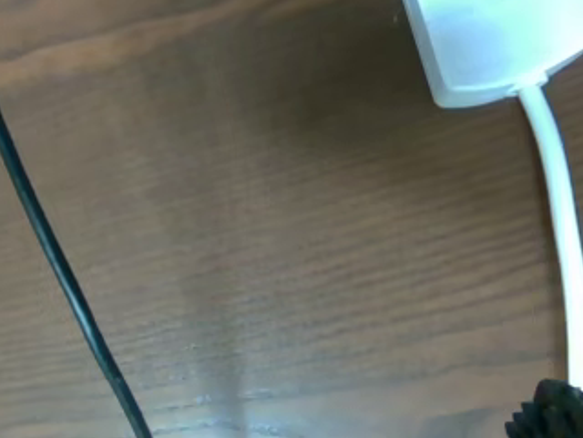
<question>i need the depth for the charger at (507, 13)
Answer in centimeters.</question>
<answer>23.1 centimeters</answer>
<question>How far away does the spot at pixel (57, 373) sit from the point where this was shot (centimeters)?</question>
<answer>25.6 centimeters</answer>
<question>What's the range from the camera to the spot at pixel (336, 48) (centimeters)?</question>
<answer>26.2 centimeters</answer>
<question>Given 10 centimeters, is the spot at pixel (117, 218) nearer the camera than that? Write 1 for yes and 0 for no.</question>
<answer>0</answer>
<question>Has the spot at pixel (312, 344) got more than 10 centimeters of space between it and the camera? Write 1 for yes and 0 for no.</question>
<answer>1</answer>
